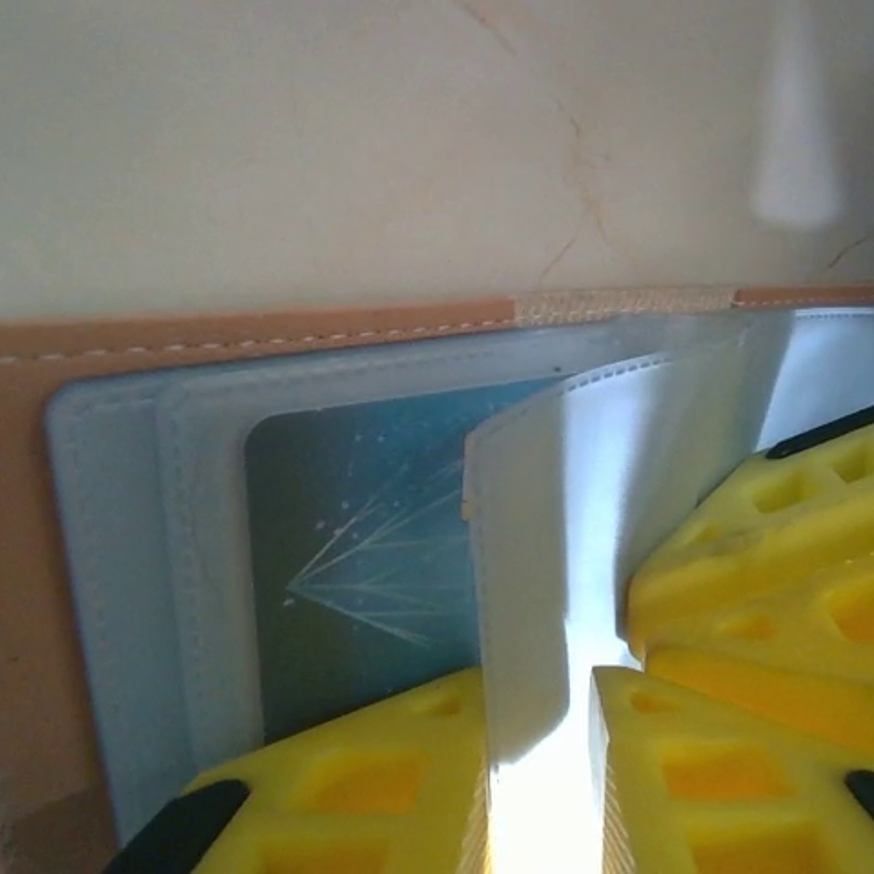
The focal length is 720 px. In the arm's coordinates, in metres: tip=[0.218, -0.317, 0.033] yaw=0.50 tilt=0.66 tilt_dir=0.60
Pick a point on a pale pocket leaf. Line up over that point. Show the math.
Pale pocket leaf: pixel (534, 547)
Going straight down, the gripper lands at: (526, 684)
Gap right in the picture: about 0.003 m
Gap up in the picture: about 0.020 m
Picture right, in the arm's axes = (cos(yaw), sin(yaw)) = (cos(0.50), sin(0.50)) = (0.878, 0.479)
Picture up, in the arm's axes = (-sin(yaw), cos(yaw)) = (-0.479, 0.878)
Move = gap right * picture right + gap up * picture up = 0.003 * (0.878, 0.479) + 0.020 * (-0.479, 0.878) = (-0.007, 0.019) m
Goal = tip + move = (0.218, -0.317) + (-0.007, 0.019) = (0.211, -0.298) m
Length of the move = sqrt((-0.007)^2 + 0.019^2) = 0.02025 m
Lined up to begin with (within 0.02 m)? 0.02025 >= 0.02, so no
